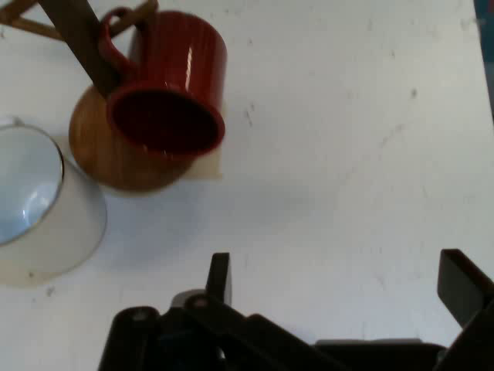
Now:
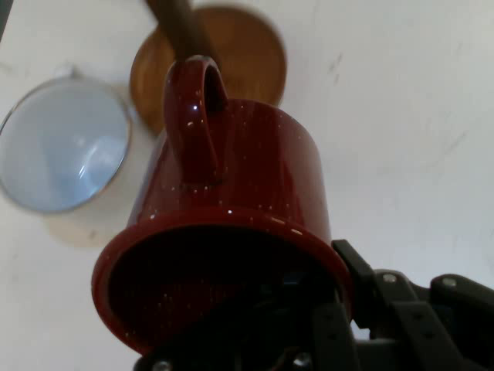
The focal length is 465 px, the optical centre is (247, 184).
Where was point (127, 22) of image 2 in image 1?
[68, 80]
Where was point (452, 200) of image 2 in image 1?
[351, 221]
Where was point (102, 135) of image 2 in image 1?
[41, 180]
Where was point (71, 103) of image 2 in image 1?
[11, 149]
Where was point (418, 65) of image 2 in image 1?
[319, 110]
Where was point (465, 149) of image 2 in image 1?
[359, 178]
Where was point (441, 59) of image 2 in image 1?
[338, 105]
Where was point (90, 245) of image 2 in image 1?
[28, 285]
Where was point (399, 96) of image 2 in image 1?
[304, 136]
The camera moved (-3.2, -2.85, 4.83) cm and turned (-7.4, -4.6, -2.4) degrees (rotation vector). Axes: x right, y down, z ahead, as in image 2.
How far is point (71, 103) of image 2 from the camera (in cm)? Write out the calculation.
Match in image 1: (11, 149)
Lens distortion: small
Without the rotation = (11, 149) rotated by (7.4, 4.6, 2.4) degrees = (55, 81)
Shift in y = 81 − 103 = -22 px
Pixels from centre = 81 − 184 = -103 px
Depth = (focal length × move down − pixels from centre × move ahead) / shift = (465 × (-2.85) − (-103) × 4.83) / (-22) = (-1325.25 − (-497.49)) / (-22) = -827.76 / (-22) = 37.6 cm
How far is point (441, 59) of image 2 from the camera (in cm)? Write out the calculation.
Match in image 1: (338, 105)
Lens distortion: small
Without the rotation = (338, 105) rotated by (7.4, 4.6, 2.4) degrees = (386, 44)
Shift in x = 386 − 441 = -55 px
Pixels from centre = 386 − 247 = 139 px
Depth = (focal length × move right − pixels from centre × move ahead) / shift = (465 × (-3.2) − 139 × 4.83) / (-55) = (-1488 − 671.37) / (-55) = -2159.37 / (-55) = 39.3 cm
